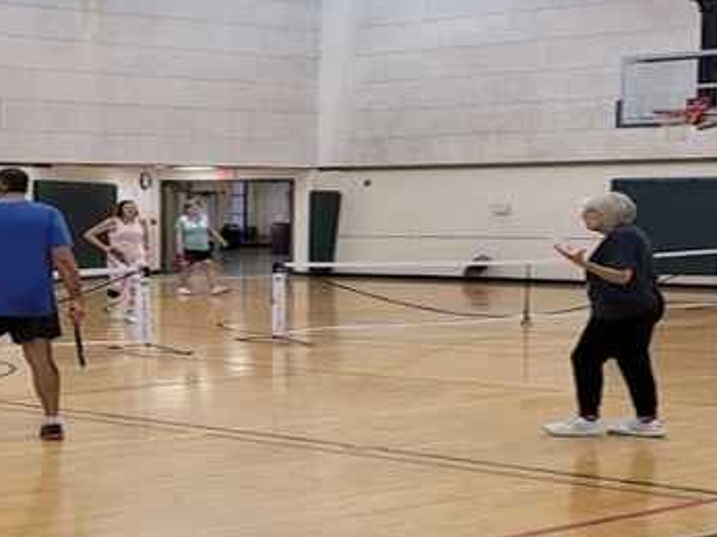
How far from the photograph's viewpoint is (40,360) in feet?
32.0

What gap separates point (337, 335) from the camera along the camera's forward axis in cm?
1875

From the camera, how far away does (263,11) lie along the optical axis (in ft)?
107

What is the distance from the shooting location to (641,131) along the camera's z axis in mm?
30403

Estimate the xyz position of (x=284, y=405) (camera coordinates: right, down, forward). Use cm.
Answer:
(-54, 99, 1191)

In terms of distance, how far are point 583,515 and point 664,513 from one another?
14.9 inches

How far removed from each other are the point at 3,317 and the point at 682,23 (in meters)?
22.2

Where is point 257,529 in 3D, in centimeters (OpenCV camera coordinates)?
(-44, 114, 719)

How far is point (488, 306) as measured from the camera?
25176 mm

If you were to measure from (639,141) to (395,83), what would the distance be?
5.26 metres

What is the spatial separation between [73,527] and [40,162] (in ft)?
73.7

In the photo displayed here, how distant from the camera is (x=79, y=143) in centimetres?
2948

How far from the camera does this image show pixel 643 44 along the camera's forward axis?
98.9 feet

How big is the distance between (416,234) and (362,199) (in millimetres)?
1470

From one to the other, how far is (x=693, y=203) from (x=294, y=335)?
529 inches

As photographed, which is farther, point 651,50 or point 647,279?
point 651,50

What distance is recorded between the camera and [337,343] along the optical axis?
17496 mm

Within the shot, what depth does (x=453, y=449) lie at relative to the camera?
9854mm

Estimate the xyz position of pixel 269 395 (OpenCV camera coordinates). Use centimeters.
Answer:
(-68, 97, 1256)
